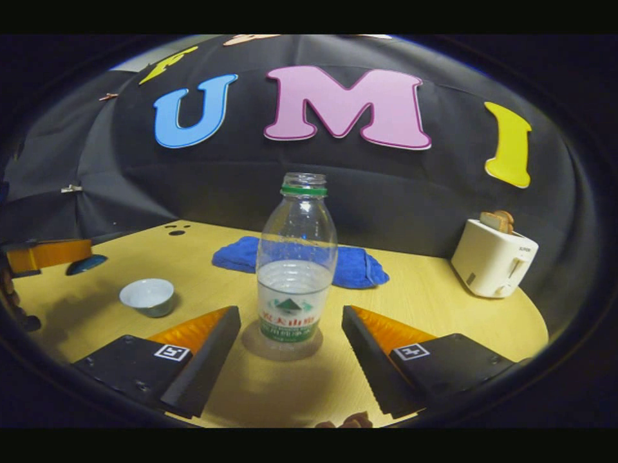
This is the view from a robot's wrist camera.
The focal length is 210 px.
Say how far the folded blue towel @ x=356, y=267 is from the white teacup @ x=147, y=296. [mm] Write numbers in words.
Three hundred seventy-one millimetres
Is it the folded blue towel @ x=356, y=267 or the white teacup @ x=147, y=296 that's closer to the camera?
The white teacup
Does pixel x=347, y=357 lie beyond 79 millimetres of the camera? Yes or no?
Yes
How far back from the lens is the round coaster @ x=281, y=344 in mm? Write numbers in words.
One hundred eighty-nine millimetres
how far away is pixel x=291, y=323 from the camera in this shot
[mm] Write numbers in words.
One hundred sixty-six millimetres
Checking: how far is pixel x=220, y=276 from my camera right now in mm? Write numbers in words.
Three hundred forty-eight millimetres
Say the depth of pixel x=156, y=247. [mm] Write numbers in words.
Four hundred thirty millimetres
